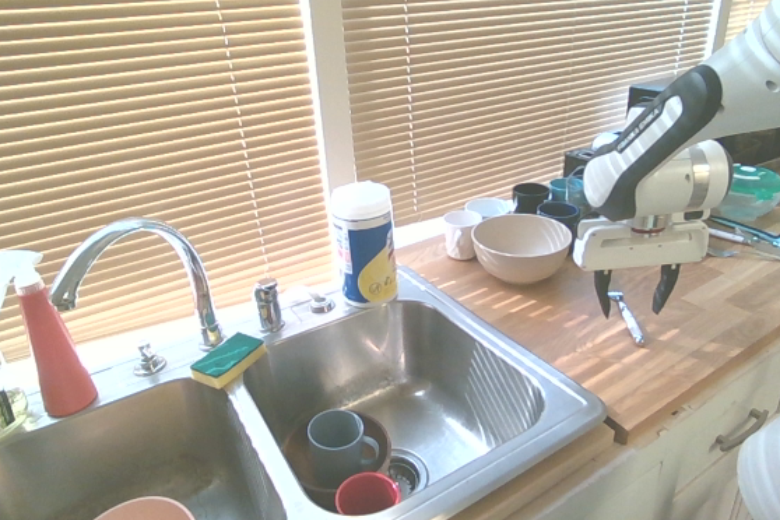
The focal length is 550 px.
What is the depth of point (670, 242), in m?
0.83
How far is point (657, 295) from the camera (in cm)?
89.3
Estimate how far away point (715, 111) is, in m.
0.52
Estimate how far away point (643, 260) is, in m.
0.84
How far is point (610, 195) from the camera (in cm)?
67.1
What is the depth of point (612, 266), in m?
0.85
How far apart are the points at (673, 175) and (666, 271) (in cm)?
25.4
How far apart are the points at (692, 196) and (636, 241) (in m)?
0.17
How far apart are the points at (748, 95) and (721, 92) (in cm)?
2.2
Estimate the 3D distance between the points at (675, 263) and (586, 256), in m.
0.15
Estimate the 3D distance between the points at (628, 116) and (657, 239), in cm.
19.9
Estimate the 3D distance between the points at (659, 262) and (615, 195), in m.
0.25
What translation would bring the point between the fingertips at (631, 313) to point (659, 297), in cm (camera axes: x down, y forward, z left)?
-3.0, -1.7, -3.8
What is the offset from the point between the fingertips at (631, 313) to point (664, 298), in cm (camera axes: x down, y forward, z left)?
-2.9, -2.3, -4.4
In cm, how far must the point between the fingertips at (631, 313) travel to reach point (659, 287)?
6.2
